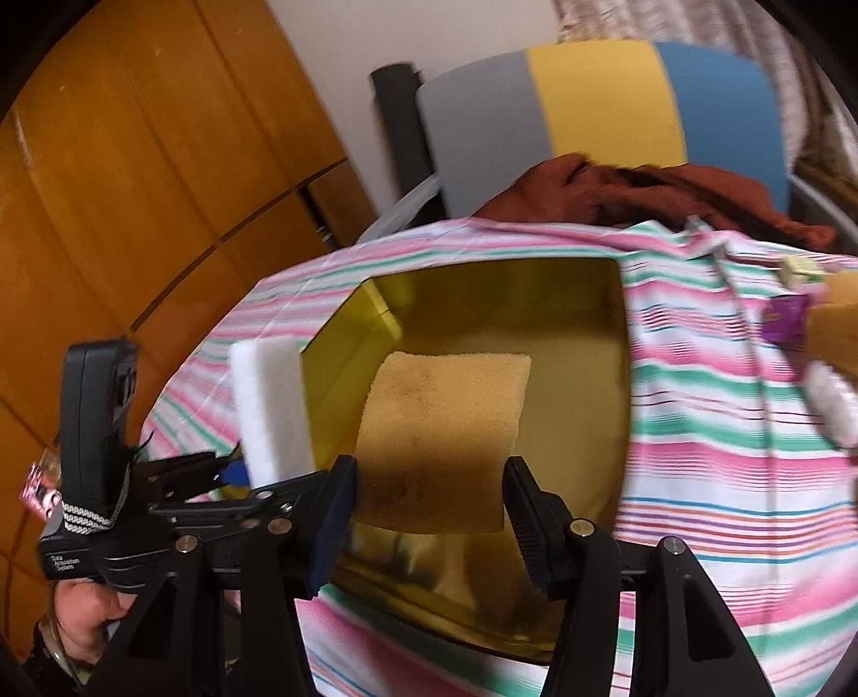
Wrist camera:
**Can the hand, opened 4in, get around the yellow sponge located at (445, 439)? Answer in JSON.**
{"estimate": true}

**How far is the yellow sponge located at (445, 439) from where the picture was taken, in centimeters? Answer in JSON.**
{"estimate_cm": 11.4}

